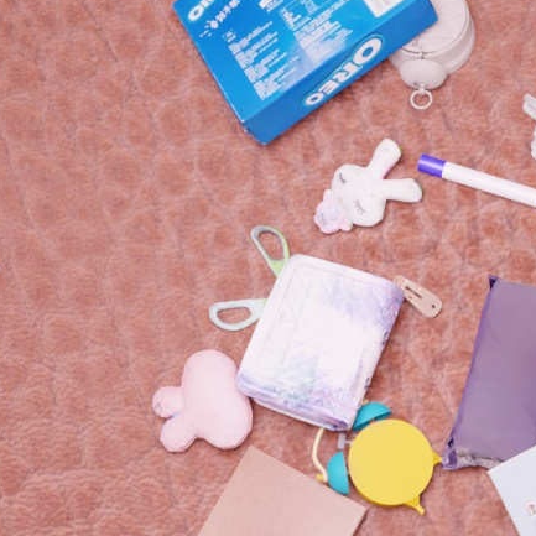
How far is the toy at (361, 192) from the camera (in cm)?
121.5
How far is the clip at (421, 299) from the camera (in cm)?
118.4
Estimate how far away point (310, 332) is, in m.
1.109
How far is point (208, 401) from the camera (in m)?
1.139
